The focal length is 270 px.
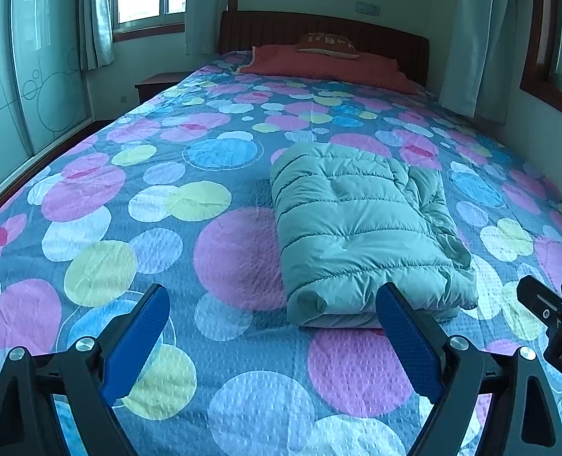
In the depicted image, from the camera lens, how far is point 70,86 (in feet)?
5.149

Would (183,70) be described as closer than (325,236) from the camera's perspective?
No

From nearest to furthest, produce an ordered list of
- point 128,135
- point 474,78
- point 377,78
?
point 128,135
point 474,78
point 377,78

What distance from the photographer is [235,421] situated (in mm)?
187

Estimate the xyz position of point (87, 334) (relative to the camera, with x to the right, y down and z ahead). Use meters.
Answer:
(-0.210, 0.121, 0.230)

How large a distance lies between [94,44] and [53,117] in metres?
0.678

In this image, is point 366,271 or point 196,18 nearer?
point 366,271

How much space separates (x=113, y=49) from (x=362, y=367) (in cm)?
258.1

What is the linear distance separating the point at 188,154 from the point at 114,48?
209.3cm

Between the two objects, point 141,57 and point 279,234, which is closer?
point 279,234

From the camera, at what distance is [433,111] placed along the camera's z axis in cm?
103.3

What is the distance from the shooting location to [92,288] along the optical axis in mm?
269

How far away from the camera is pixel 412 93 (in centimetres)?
126.3

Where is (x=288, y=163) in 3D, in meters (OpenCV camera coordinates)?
(0.011, -0.094, 0.393)

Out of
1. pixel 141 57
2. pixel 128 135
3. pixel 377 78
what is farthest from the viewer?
pixel 141 57

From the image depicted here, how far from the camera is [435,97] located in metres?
1.350

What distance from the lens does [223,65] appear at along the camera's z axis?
1.408 meters

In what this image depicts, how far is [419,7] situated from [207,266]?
218.7cm

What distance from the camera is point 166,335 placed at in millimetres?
249

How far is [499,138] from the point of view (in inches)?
34.02

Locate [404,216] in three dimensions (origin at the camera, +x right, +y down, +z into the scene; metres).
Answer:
(0.143, -0.012, 0.296)

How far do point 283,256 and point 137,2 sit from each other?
2526 mm

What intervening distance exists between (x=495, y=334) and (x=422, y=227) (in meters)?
0.188
